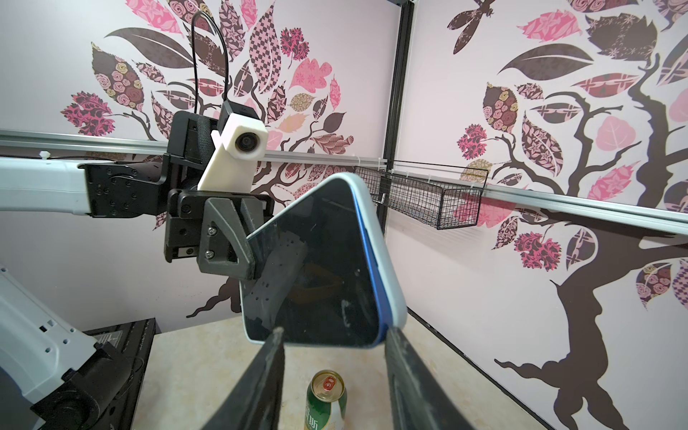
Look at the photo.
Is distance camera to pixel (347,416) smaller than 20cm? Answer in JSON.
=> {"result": false}
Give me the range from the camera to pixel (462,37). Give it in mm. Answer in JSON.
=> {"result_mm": 672}
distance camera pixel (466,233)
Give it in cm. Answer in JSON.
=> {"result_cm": 67.7}
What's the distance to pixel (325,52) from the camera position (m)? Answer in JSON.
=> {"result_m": 0.735}
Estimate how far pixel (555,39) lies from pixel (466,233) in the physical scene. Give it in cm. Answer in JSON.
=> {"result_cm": 44.3}
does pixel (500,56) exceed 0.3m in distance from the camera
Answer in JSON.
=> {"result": true}
